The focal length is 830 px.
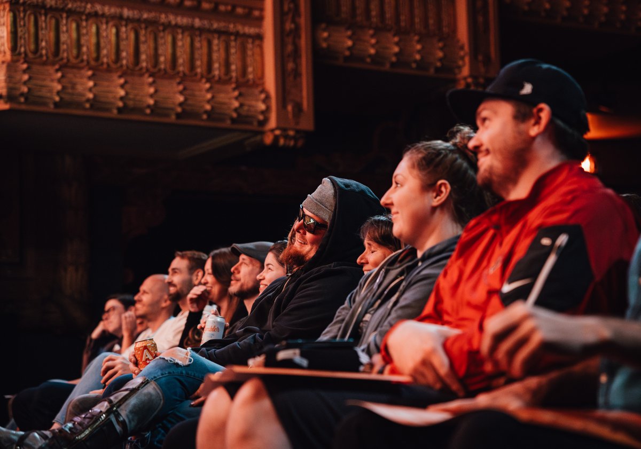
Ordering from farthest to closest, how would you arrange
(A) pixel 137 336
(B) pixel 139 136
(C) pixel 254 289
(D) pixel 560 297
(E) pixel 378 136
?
1. (E) pixel 378 136
2. (B) pixel 139 136
3. (A) pixel 137 336
4. (C) pixel 254 289
5. (D) pixel 560 297

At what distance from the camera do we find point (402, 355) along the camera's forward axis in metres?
1.74

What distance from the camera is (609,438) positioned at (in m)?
1.24

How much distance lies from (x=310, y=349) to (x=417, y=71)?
508cm

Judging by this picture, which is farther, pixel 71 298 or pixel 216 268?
pixel 71 298

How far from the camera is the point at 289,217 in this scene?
7766 mm

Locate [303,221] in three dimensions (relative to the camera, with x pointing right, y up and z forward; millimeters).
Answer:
(-73, 11, 3465)

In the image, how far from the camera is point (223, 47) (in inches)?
244

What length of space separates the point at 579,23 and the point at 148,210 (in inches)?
158

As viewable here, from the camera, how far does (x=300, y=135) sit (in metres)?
6.24

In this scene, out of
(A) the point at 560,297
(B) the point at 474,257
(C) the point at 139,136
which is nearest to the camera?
(A) the point at 560,297

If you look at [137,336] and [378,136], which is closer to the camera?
[137,336]

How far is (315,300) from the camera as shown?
3090mm

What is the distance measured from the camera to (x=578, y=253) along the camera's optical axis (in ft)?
5.28

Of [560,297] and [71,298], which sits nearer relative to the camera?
[560,297]

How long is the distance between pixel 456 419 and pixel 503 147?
75cm

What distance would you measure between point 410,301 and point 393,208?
0.34 m

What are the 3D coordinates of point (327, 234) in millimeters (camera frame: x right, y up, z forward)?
(26, -40, 3287)

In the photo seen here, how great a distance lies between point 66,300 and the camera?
22.4 feet

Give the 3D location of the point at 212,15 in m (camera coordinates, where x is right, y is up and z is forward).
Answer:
(-0.81, 1.57, 6.21)

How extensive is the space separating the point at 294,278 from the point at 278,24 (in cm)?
339

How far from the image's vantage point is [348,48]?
6.48 m

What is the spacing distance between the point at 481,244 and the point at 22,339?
220 inches
